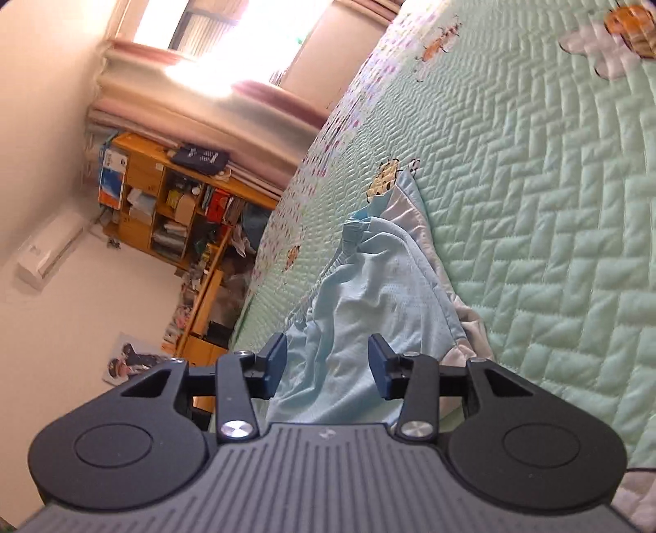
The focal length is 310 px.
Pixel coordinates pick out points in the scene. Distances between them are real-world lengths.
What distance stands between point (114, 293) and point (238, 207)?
4.040ft

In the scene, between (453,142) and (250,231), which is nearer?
(453,142)

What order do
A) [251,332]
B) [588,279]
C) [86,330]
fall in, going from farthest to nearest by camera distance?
1. [86,330]
2. [251,332]
3. [588,279]

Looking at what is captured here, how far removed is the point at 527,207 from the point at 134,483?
0.211 metres

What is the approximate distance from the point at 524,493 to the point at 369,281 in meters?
0.253

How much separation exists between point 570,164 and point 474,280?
9.9 centimetres

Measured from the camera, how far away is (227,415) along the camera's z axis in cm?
6.1

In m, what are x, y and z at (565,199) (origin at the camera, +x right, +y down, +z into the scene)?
(0.132, -0.038, 0.130)

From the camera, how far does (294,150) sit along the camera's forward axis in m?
2.143

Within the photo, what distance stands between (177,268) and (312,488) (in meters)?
2.821

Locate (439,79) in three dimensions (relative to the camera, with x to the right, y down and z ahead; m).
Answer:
(0.154, -0.264, 0.352)

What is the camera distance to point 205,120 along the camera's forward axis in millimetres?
1969

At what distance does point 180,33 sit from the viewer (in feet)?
6.824

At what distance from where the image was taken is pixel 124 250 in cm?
229.9

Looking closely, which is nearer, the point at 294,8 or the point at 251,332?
the point at 251,332

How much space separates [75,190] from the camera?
2202 millimetres

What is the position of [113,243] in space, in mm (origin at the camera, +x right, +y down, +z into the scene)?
(-1950, -217, 2258)

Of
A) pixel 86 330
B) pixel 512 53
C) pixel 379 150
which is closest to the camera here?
pixel 512 53

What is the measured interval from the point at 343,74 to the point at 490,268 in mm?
2210

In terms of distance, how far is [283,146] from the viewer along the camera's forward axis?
2116mm

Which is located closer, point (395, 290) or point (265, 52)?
point (395, 290)

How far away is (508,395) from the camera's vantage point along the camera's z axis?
0.069m

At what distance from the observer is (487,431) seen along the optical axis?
0.050 m
